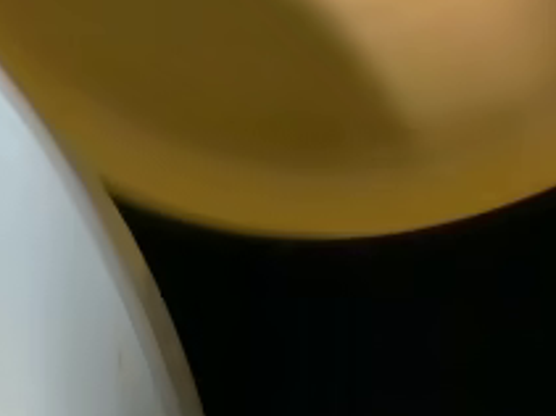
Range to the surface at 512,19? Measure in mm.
166mm or so.

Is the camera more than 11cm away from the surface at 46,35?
yes

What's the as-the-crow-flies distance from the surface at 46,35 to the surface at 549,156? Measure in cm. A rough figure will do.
~10cm

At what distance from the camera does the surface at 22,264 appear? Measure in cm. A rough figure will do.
Close to 11cm.

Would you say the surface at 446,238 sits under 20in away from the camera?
yes

